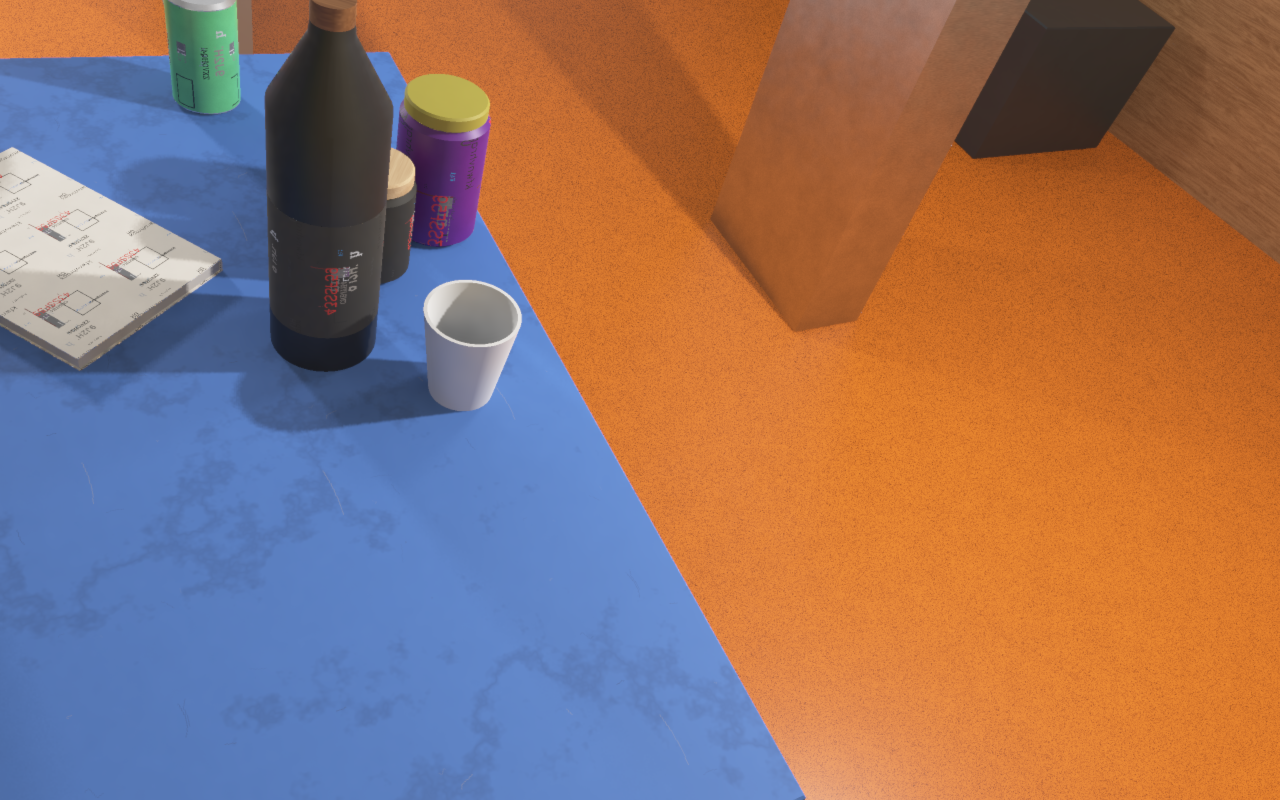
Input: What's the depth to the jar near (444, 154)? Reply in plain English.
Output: The camera is 91.2 cm from the jar near (444, 154).
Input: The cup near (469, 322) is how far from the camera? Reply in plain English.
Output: It's about 86.5 cm away.
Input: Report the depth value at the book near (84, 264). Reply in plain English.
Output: Close to 85.0 cm.
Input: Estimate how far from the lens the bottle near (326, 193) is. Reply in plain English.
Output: The bottle near (326, 193) sits about 72.2 cm away.
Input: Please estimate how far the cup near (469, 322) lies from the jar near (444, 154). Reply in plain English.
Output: Best guess: 16.6 cm.
